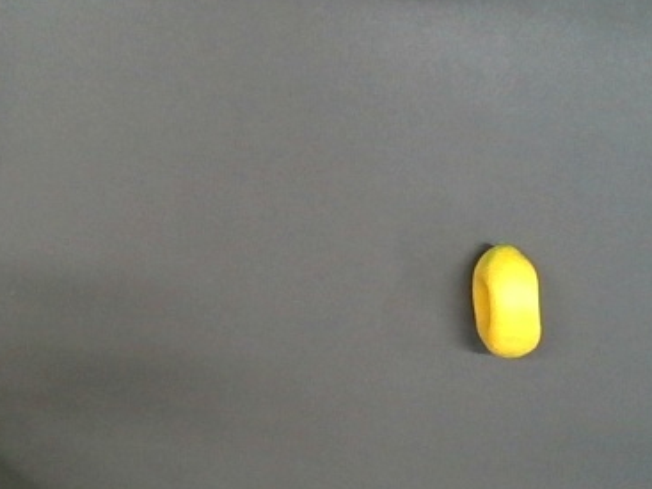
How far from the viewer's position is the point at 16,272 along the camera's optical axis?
532 millimetres

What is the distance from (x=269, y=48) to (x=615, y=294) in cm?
33.1

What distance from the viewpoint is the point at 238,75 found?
20.29 inches

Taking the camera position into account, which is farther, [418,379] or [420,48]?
[418,379]

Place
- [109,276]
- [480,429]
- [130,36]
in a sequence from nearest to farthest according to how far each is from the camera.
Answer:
[130,36], [109,276], [480,429]

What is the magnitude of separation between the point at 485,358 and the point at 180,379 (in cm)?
25.2

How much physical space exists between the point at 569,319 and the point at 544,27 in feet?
0.735

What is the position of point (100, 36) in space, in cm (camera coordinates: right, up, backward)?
(-16.7, 15.4, -50.4)

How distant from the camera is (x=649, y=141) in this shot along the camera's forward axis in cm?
54.4

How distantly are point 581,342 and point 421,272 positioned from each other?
0.144 metres

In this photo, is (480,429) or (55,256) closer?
(55,256)

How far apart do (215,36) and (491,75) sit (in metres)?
0.205

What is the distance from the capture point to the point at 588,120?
538 mm

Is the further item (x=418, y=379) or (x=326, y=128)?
(x=418, y=379)

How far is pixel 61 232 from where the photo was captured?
528mm

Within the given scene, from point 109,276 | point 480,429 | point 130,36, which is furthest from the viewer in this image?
point 480,429

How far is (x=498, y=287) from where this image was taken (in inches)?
20.20

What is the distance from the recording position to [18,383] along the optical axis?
0.550 meters

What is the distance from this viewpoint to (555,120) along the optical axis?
1.760ft

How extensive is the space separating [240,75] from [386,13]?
114 mm

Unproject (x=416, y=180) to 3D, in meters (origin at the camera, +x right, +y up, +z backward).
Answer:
(0.068, 0.048, -0.539)

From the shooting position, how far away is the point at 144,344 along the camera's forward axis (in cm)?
55.0

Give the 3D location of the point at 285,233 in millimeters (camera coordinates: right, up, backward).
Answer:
(-33, 8, -540)
